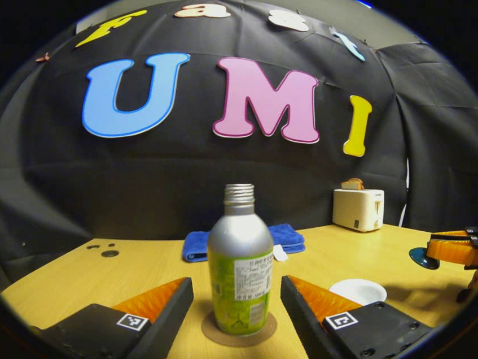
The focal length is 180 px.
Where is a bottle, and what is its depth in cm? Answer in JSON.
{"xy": [240, 245], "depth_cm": 14.6}
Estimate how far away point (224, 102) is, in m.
0.445
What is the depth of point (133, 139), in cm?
41.2
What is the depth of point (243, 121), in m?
0.467
